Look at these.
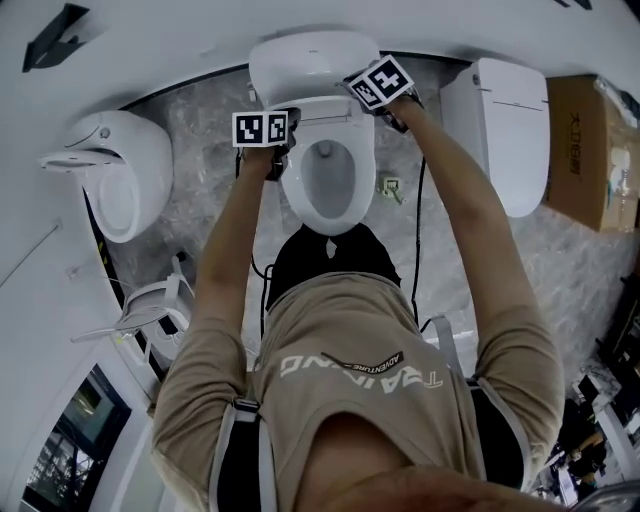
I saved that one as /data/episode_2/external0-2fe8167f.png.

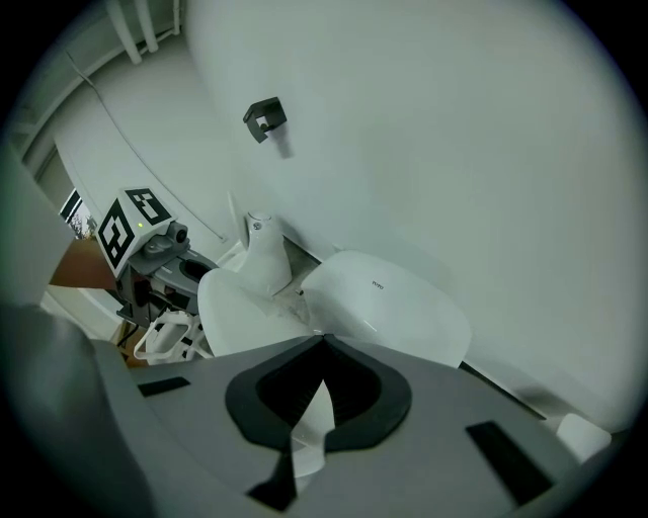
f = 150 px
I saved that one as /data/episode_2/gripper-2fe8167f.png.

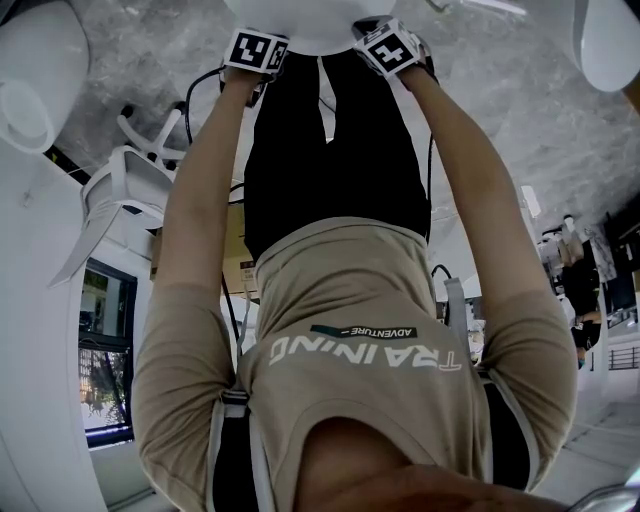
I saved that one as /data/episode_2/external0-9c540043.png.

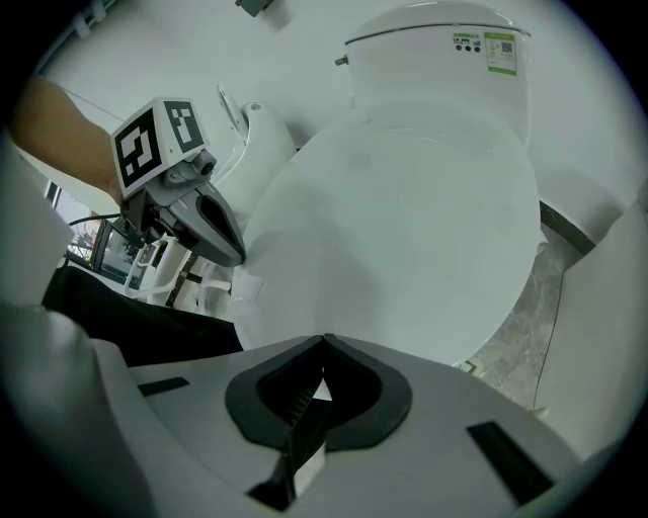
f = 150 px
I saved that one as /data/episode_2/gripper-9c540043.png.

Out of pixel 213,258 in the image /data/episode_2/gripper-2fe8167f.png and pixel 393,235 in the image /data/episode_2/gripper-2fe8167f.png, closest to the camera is pixel 393,235 in the image /data/episode_2/gripper-2fe8167f.png.
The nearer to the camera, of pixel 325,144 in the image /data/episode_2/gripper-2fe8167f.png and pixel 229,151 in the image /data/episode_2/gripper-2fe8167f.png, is pixel 325,144 in the image /data/episode_2/gripper-2fe8167f.png.
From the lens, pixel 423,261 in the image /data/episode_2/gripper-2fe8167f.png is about 40.9 cm away.
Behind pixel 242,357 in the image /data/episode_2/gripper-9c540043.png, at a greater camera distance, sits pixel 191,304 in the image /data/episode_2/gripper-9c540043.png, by 83.3 cm.
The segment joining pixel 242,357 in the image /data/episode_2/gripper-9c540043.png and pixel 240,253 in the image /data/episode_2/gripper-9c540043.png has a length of 13.8 cm.
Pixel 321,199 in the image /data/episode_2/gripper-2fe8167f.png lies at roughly 62.7 cm from the camera.
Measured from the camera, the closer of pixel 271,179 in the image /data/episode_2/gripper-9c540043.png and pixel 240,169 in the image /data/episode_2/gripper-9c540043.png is pixel 240,169 in the image /data/episode_2/gripper-9c540043.png.
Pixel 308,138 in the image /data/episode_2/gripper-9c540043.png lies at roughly 95.8 cm from the camera.
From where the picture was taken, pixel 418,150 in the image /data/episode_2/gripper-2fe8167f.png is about 23.3 cm away.
